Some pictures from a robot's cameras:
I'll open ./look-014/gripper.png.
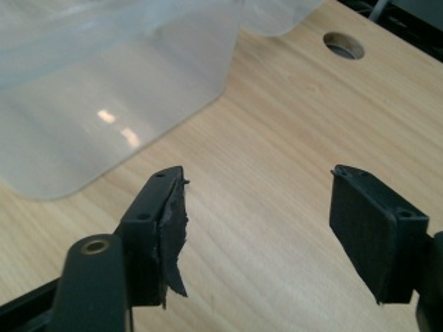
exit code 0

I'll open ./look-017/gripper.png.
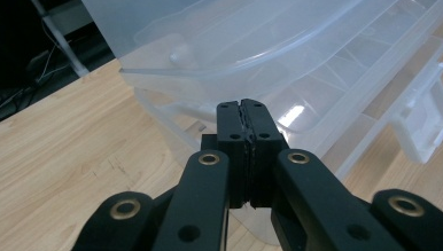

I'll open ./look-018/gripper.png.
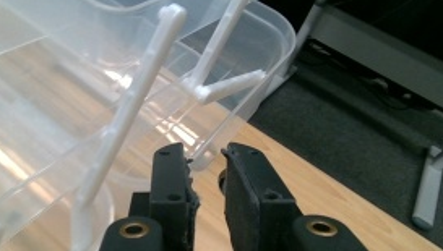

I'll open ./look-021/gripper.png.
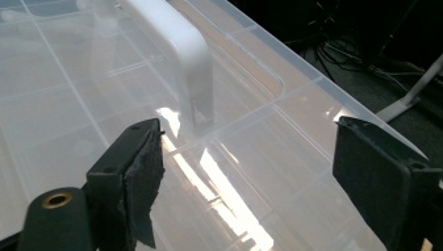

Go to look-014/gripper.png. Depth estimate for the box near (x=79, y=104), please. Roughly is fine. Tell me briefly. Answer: Roughly 15cm.
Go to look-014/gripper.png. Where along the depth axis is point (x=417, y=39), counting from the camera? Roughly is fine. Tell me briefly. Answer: Around 162cm.
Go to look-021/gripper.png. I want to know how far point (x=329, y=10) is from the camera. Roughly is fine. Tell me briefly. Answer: About 165cm from the camera.
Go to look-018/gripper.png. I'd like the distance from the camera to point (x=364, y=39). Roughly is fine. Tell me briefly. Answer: Around 149cm.
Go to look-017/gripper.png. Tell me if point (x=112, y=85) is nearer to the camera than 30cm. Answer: no
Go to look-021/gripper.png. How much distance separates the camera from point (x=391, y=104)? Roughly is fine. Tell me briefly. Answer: I'd estimate 153cm.
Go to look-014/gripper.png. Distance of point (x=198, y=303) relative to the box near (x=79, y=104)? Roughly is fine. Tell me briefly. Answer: Straight line: 12cm.
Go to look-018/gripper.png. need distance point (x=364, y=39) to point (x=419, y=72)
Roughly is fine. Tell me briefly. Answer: That's roughly 23cm.
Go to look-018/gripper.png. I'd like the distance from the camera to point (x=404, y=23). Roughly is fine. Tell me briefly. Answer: Depth: 164cm.
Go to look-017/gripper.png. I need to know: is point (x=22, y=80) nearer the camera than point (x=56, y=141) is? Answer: no
